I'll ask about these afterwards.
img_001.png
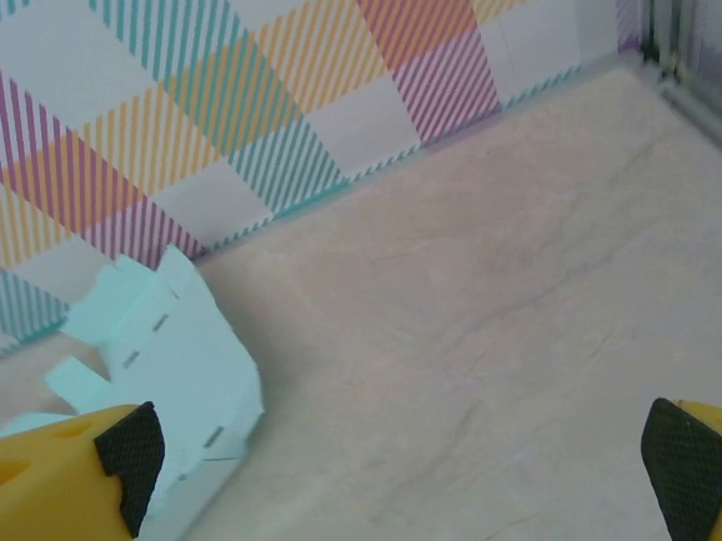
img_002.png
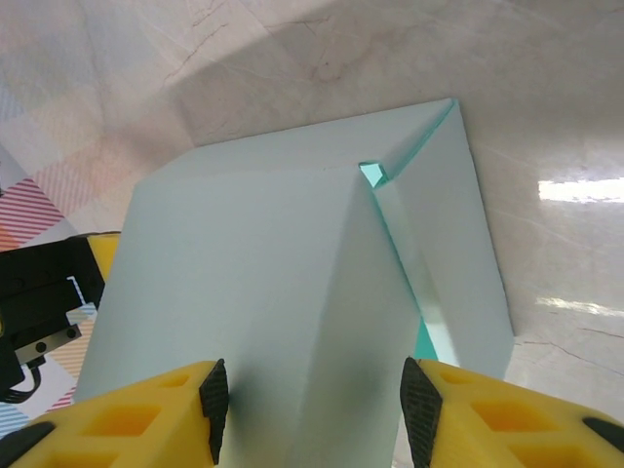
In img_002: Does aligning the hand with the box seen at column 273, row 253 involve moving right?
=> No
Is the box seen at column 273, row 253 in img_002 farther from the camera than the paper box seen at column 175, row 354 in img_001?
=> No
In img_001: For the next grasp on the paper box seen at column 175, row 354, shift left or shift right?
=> Left
